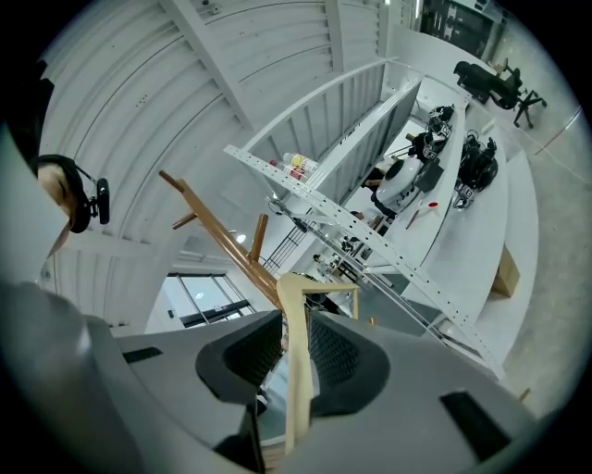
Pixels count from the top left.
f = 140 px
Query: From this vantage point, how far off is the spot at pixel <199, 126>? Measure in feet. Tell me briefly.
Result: I'd say 3.2 feet.
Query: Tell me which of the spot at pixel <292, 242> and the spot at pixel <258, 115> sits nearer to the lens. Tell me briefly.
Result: It looks like the spot at pixel <258, 115> is nearer.
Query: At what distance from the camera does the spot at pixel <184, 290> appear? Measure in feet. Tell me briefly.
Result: Estimated at 10.4 feet.
